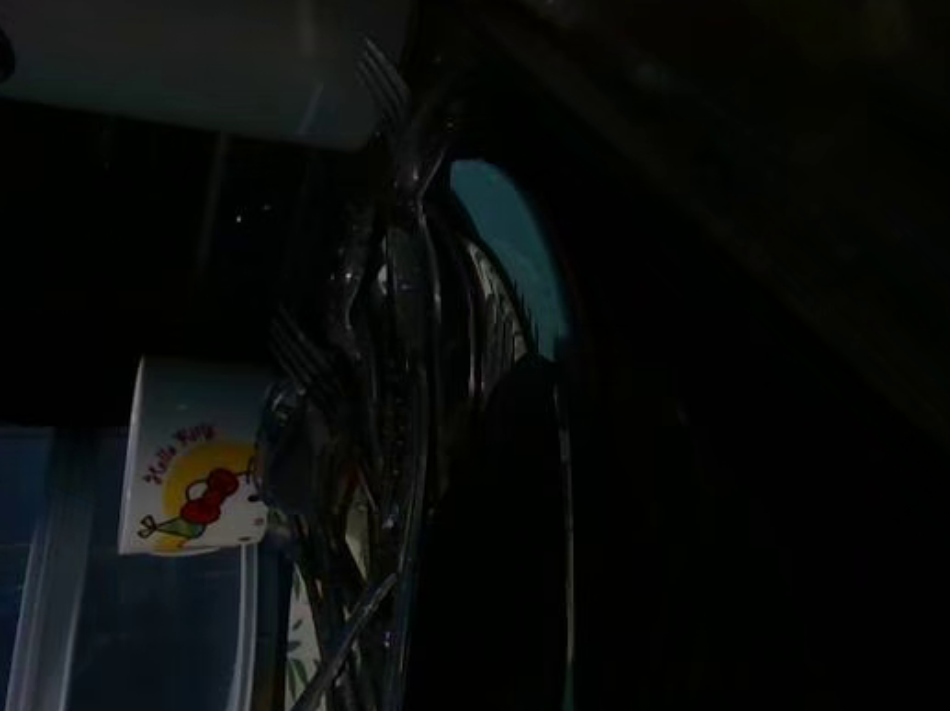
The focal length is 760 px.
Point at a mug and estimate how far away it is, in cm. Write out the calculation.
Location: (190, 489)
Edges: (191, 552), (202, 363)
Size in the image = √((202 - 191)² + (552 - 363)²) = 189 px
True size ≈ 8.1 cm
Depth = focal length · true size / size in the image = 760 · 8.1 / 189 = 32.6 cm
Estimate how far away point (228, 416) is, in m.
0.318
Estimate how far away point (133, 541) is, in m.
0.311
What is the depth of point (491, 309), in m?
0.104
